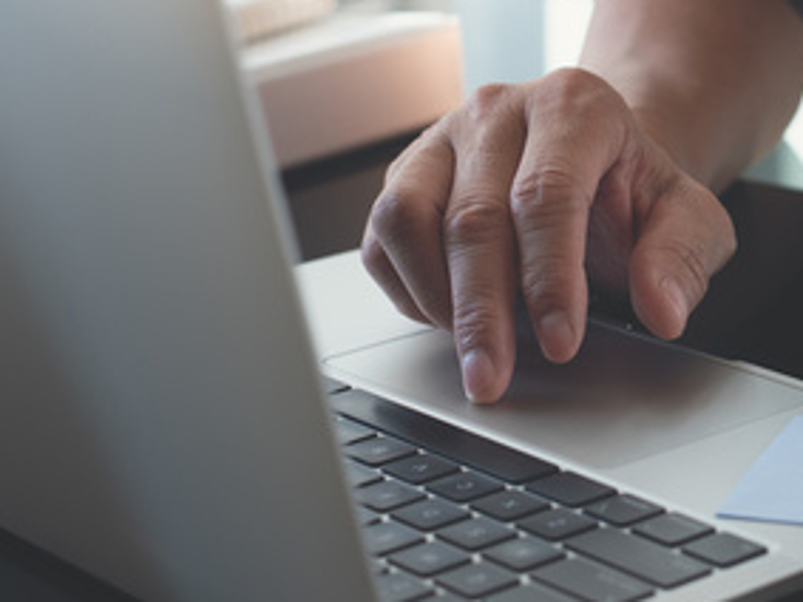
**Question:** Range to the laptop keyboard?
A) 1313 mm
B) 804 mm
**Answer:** B)

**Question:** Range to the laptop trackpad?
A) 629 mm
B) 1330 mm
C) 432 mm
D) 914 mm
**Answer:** D)

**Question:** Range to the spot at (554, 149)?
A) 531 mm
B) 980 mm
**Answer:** B)

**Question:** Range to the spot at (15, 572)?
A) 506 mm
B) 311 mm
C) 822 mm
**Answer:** C)

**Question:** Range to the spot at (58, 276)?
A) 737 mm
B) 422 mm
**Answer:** A)

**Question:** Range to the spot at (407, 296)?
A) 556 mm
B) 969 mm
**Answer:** B)

